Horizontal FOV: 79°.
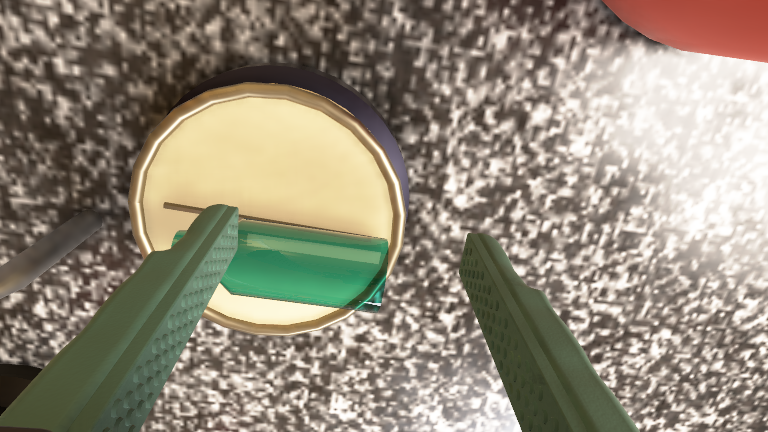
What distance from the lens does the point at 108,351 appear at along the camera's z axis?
87 mm

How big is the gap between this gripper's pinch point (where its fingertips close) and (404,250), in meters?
0.10

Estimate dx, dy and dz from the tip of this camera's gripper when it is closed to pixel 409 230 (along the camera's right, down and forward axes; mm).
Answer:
(25, -1, 91)

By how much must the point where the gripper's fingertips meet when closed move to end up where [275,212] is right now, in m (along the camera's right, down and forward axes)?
(-0.036, -0.010, 0.036)

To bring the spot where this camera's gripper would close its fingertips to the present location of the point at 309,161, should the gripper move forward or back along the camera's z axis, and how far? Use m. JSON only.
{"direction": "forward", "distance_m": 0.028}

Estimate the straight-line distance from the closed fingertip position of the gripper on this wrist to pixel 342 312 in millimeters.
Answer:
66

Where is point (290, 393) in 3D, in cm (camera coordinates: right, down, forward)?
(-6.0, 11.3, 29.8)

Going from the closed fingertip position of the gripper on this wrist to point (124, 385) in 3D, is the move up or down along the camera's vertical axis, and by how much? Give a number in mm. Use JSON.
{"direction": "down", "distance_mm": 21}

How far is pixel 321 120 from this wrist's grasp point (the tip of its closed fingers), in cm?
5.4

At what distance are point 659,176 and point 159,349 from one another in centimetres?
25.5

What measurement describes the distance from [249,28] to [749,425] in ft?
1.35

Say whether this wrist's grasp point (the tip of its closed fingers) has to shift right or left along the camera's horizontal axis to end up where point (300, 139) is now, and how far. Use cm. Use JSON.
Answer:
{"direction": "left", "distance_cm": 2.3}

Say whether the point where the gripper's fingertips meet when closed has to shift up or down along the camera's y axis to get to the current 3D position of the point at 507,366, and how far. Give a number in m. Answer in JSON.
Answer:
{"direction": "down", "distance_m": 0.029}

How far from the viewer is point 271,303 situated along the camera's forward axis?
0.724 ft

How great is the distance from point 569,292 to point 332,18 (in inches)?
7.97

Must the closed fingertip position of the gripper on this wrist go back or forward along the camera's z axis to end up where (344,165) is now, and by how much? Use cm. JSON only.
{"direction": "forward", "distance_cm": 2.9}

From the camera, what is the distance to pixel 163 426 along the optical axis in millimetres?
303

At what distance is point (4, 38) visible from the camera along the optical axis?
0.21m

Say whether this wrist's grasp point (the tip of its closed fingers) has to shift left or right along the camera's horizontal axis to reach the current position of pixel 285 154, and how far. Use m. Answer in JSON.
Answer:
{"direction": "left", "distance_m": 0.030}

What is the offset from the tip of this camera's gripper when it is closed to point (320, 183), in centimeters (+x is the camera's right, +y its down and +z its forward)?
(-1.6, -2.3, 3.2)
